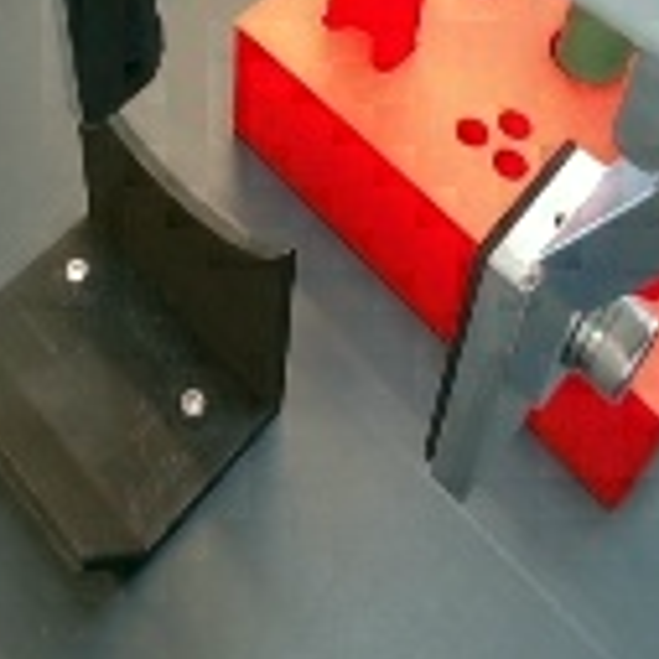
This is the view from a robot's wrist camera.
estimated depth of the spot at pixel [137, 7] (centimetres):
15.5
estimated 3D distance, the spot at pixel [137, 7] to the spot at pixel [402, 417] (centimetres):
21.8
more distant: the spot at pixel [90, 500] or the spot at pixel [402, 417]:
spot at pixel [402, 417]
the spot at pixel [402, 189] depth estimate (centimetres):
35.0
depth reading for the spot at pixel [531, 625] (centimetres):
31.1
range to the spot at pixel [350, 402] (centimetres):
35.0
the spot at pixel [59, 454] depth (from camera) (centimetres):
30.5
